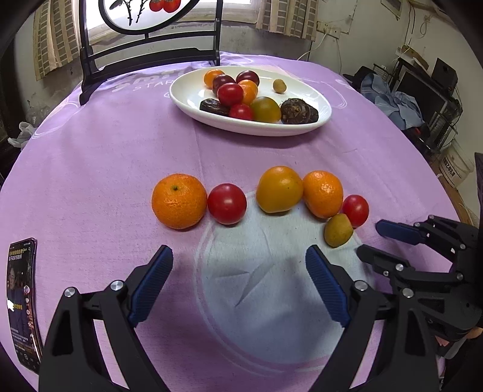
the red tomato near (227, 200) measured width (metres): 0.030
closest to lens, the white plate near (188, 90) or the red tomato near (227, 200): red tomato
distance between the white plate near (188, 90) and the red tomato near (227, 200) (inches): 9.1
